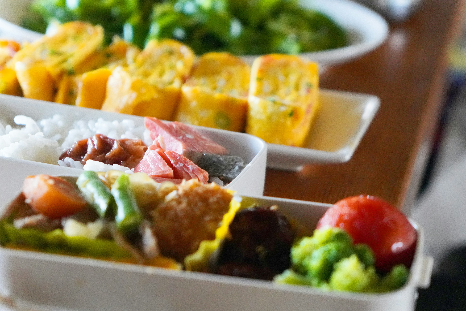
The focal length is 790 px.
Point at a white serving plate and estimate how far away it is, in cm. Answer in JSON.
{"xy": [329, 131], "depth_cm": 45.8}
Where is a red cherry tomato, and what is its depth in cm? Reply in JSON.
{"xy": [375, 229], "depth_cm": 27.8}
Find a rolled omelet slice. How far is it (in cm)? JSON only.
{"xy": [55, 58], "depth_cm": 46.3}
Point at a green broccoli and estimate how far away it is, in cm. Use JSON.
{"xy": [338, 265], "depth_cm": 25.8}
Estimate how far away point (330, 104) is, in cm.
48.5
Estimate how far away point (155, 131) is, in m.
0.37
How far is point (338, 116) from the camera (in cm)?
47.2
